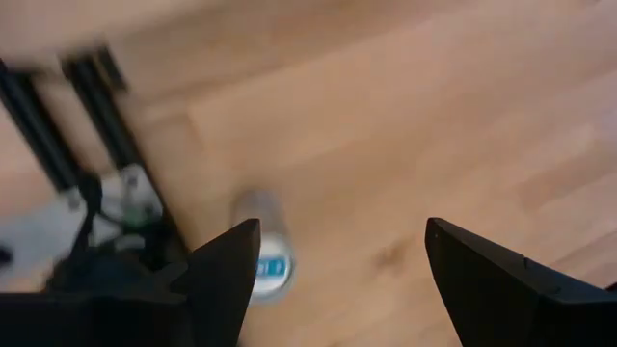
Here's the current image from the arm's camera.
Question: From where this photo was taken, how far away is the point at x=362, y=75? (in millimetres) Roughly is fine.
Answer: 342 millimeters

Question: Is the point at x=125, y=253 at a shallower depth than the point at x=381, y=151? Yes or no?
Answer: yes

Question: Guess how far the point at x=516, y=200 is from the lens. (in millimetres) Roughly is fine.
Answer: 420 millimeters

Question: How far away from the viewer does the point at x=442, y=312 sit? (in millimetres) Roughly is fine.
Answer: 431 millimeters

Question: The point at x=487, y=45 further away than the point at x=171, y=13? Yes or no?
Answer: yes

